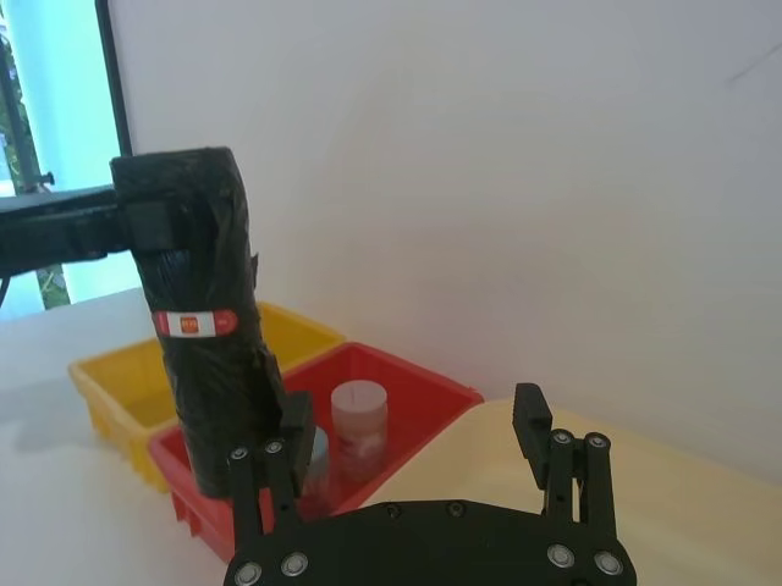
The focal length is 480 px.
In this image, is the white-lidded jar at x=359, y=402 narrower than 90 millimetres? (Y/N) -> Y
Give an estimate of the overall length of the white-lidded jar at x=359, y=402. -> 89 millimetres
